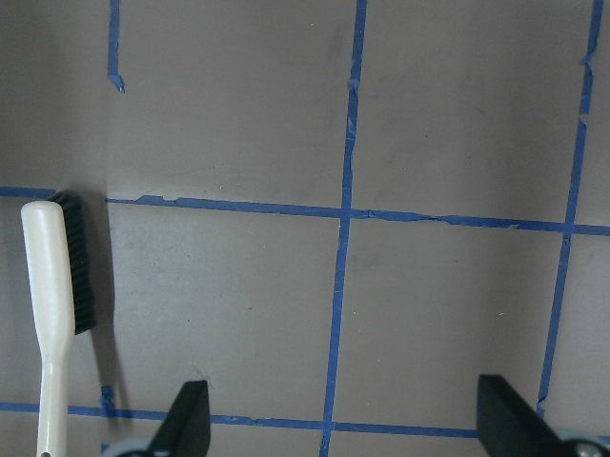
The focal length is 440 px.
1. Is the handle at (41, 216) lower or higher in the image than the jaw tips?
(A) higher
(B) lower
A
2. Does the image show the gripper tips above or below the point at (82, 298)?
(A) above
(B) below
B
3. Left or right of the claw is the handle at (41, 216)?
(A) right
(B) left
B
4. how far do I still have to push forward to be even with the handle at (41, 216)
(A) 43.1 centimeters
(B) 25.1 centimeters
B
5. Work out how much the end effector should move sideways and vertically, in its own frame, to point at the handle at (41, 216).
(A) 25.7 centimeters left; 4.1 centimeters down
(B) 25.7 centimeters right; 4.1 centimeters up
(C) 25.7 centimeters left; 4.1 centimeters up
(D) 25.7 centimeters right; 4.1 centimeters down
C
